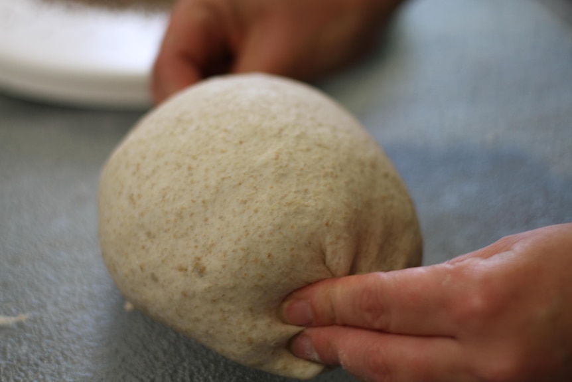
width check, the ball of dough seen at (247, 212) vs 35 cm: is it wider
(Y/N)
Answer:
N.
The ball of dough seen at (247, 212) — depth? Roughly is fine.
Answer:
Around 0.39 m.
